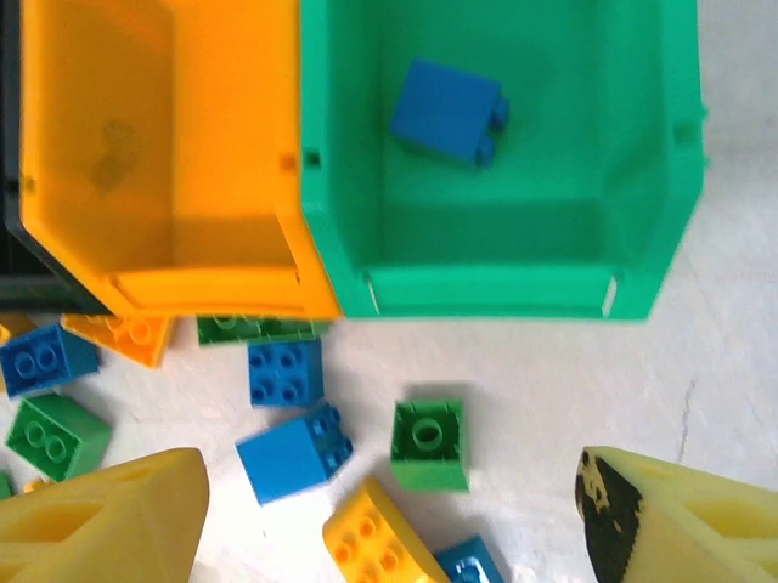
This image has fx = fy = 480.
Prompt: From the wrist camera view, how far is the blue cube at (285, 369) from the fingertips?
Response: Approx. 14.6 centimeters.

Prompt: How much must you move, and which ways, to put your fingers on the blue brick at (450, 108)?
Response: Right by 2.5 centimeters, up by 5.4 centimeters, forward by 13.7 centimeters.

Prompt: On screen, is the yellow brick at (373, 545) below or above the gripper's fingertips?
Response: Below.

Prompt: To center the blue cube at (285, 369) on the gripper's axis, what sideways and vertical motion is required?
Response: Left by 4.9 centimeters, down by 6.2 centimeters.

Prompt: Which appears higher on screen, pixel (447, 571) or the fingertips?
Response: The fingertips.

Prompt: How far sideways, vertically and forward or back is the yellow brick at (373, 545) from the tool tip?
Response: Left by 0.6 centimeters, down by 11.8 centimeters, forward by 7.0 centimeters.

